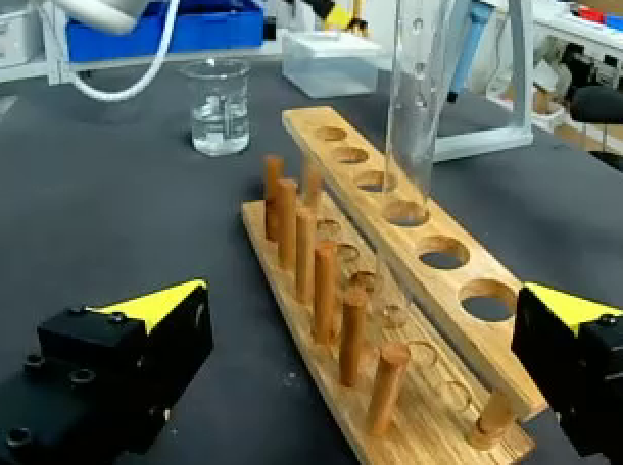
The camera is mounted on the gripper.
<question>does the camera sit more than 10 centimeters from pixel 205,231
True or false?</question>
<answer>true</answer>
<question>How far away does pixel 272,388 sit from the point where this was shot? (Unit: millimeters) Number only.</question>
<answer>214</answer>
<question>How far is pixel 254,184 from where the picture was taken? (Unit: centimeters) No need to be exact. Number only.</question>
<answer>37</answer>
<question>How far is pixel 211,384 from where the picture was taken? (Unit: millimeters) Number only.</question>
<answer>213</answer>
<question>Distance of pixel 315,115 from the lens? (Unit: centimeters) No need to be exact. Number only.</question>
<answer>28</answer>
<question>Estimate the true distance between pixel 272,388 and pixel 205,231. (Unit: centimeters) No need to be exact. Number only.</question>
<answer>14</answer>
